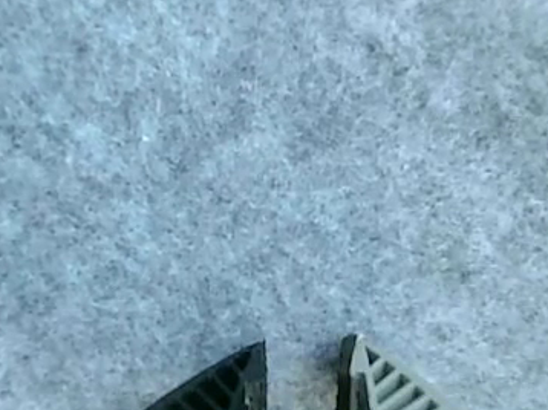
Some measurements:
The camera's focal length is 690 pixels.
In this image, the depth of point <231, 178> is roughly 11.5 centimetres.
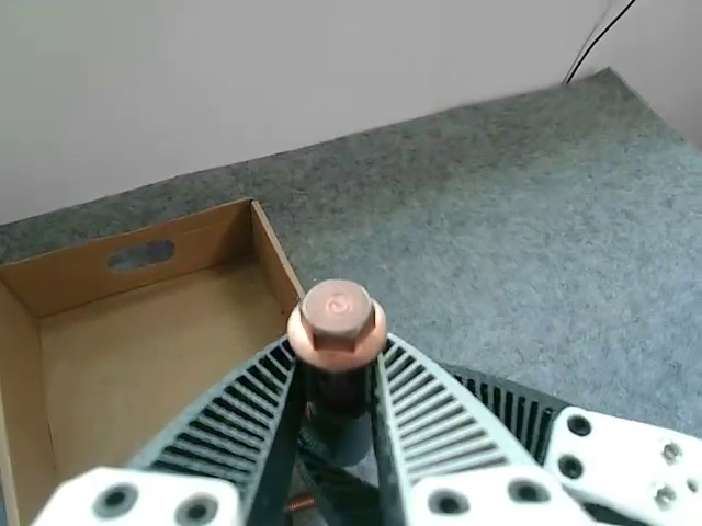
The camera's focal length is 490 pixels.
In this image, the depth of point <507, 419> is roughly 12.1 centimetres.
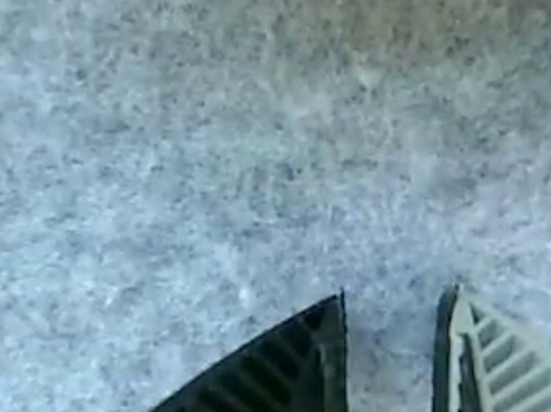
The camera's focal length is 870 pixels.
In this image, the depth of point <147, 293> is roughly 12.3 centimetres.
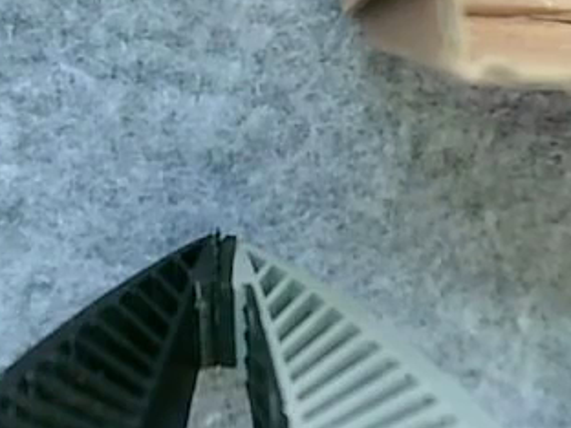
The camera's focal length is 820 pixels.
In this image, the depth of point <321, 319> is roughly 10.2 centimetres.
